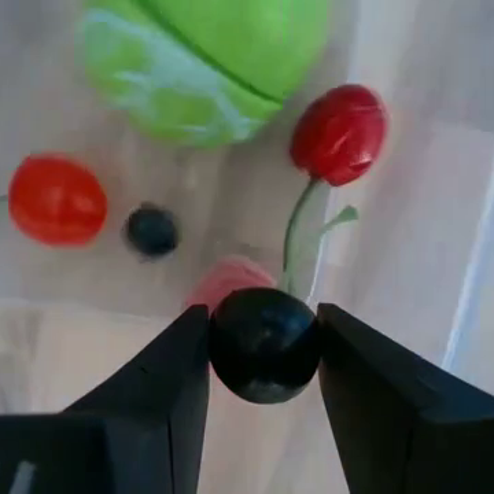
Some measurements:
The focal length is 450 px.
[request] Express, in the camera's frame, the shift needed to bring the red cherry near (340,131) to the location of the small dark berry near (151,228): left/right, up/down, forward/back.
[reply] Left by 5.1 cm; down by 2.4 cm; forward by 1.6 cm.
[request] For the dark round berry near (265,345) to reach the small dark berry near (151,228), which vertical direction in the image does it need to move?
[reply] Up.
[request] Is the red cherry positioned on the right or on the left of the dark round berry near (265,345), as seen in the image?
[reply] Right.
[request] Toward the red tomato near (55,199), does the dark round berry near (265,345) need to move up or down in the image?
[reply] Up.
[request] In the photo, does the red tomato near (55,199) lie right or left of the small dark berry near (151,228)?
[reply] Left.
[request] Does the small dark berry near (151,228) come in narrower than 3 cm? Write 1 for yes and 0 for no.
[reply] 1
[request] Answer farther or closer: relative to the camera, which way must the small dark berry near (151,228) move to reach the dark round berry near (265,345)?
[reply] Closer.
